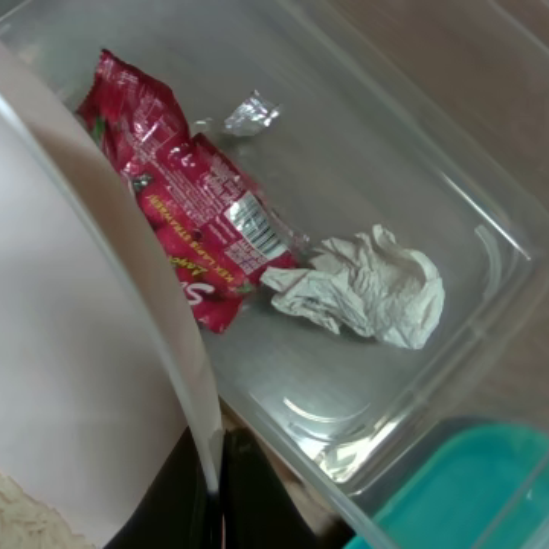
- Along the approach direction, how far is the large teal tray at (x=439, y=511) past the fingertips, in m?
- Approx. 0.087 m.
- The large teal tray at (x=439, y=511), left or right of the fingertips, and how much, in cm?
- Approximately 10.3 cm right.
